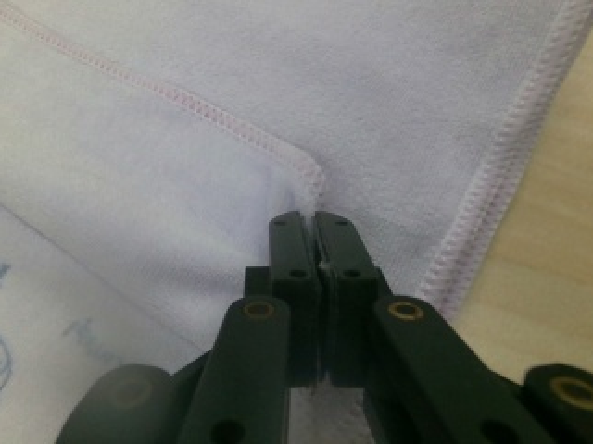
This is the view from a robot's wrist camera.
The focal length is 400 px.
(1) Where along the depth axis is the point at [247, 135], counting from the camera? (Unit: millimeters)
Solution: 135 millimeters.
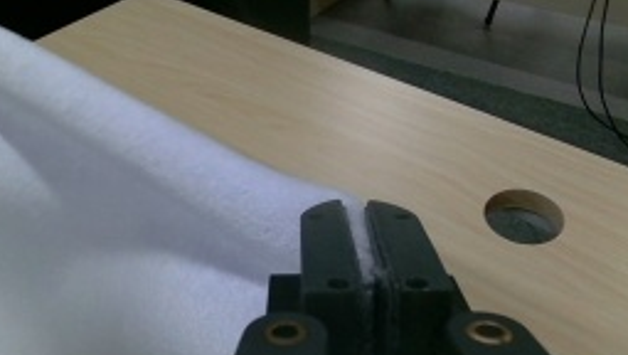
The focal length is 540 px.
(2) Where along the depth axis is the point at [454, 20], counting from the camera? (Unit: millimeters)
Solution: 1920 millimeters.
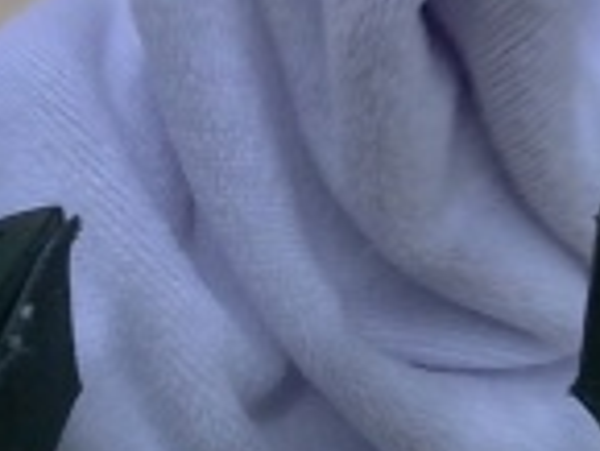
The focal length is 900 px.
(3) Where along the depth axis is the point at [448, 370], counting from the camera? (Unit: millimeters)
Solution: 156 millimeters.
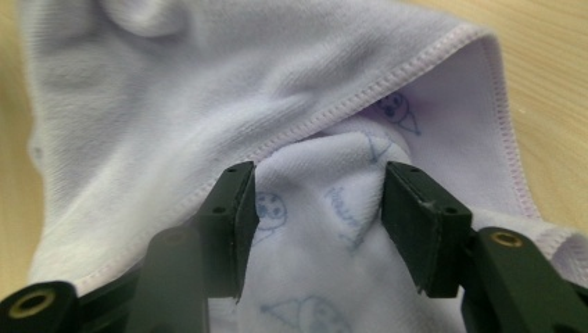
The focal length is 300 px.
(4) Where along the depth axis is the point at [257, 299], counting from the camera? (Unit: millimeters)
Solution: 97 millimeters.
